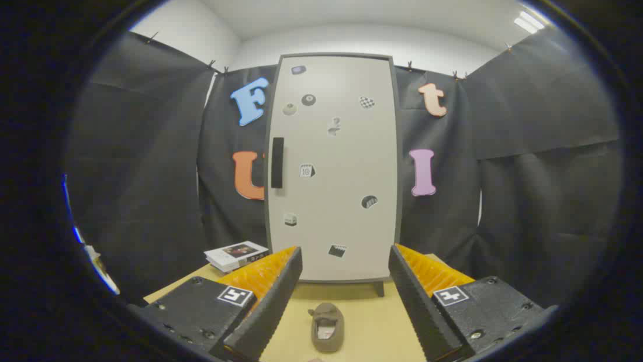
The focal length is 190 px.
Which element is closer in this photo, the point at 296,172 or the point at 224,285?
the point at 224,285

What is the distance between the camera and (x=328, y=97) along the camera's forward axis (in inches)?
15.87

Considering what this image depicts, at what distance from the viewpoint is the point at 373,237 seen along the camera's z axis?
40.0 centimetres

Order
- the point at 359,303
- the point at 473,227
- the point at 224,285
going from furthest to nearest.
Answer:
the point at 473,227
the point at 359,303
the point at 224,285

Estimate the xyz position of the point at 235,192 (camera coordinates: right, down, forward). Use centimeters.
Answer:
(-44.5, 6.8, 90.4)

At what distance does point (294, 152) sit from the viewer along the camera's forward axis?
41.5 cm

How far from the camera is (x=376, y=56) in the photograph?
385 millimetres

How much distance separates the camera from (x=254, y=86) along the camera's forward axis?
34.83 inches

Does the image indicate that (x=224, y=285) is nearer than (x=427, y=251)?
Yes

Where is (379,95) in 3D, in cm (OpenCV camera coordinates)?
(13.5, -23.5, 39.2)

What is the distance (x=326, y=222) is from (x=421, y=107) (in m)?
0.802

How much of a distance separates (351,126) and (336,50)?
1177 mm

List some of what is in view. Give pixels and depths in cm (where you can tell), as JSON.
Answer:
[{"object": "table", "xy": [371, 335]}, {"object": "cabinet", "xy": [336, 166], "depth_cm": 40.6}, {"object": "box", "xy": [235, 255]}]

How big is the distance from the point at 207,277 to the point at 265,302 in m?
0.601

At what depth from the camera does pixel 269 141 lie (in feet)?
1.378

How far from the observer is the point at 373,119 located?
0.396 metres

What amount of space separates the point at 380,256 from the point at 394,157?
0.268 m

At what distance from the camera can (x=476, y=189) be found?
720 millimetres
